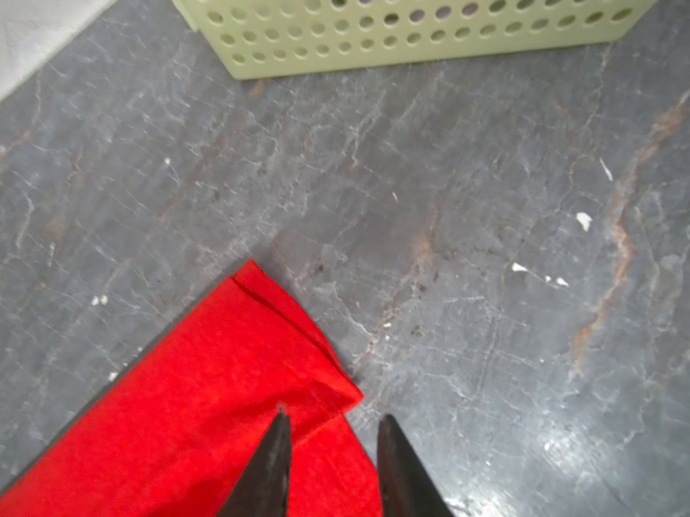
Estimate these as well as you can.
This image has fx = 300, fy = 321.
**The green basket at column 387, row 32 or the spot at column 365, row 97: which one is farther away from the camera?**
the spot at column 365, row 97

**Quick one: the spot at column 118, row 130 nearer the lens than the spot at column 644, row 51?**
nope

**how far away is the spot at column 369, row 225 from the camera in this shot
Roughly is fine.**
203 mm

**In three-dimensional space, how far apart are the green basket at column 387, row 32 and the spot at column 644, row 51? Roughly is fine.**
166 mm

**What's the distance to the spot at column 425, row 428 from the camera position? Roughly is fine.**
180 mm

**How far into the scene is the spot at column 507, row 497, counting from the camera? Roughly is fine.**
170 mm

